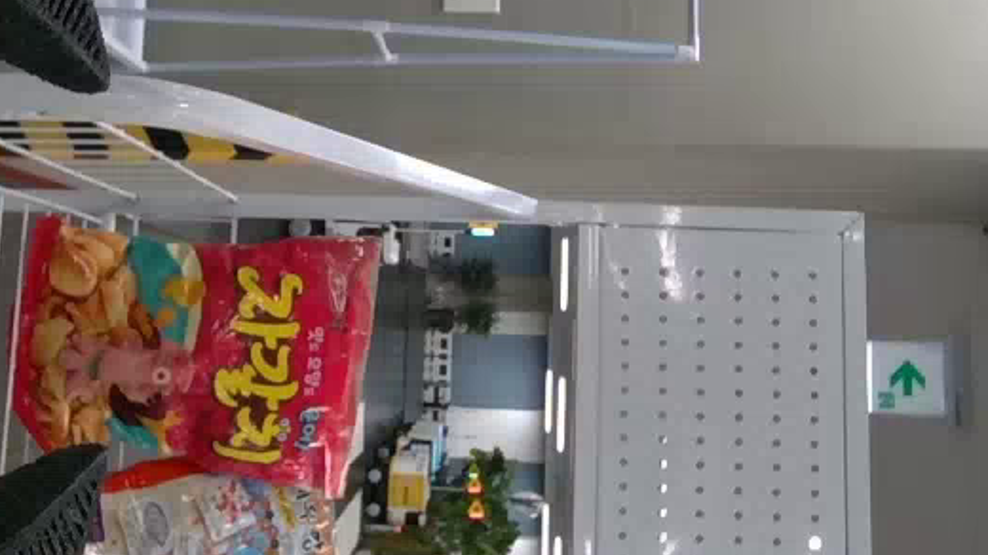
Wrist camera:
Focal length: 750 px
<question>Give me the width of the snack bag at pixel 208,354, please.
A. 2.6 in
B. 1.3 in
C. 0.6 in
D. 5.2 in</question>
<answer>D</answer>
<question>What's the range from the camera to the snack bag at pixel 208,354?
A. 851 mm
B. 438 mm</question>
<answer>B</answer>
